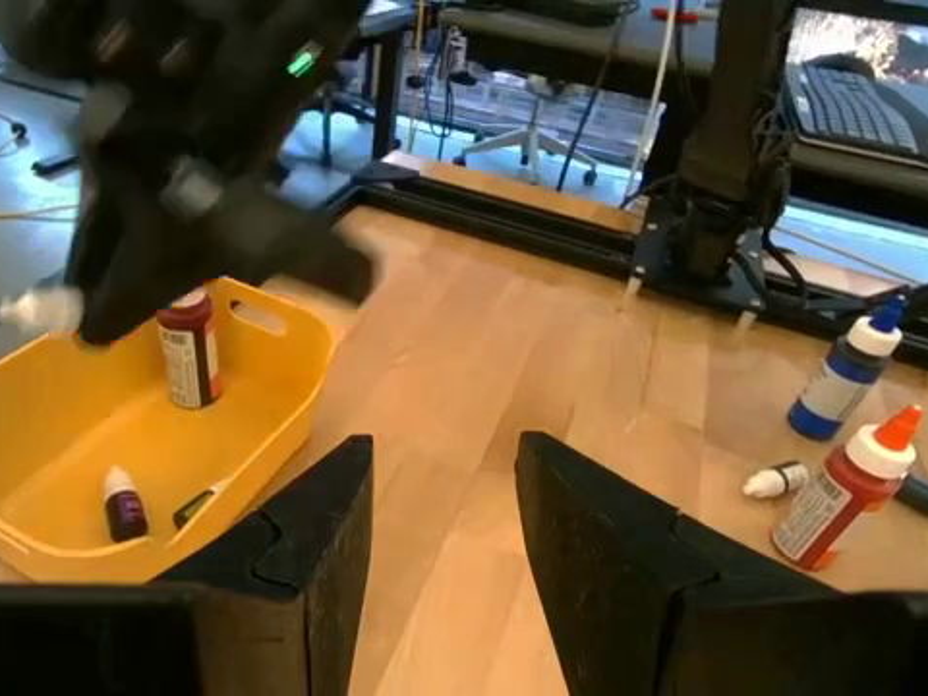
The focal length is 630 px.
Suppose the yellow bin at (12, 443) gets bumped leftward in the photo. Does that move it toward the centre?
No
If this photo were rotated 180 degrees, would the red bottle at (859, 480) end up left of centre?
Yes
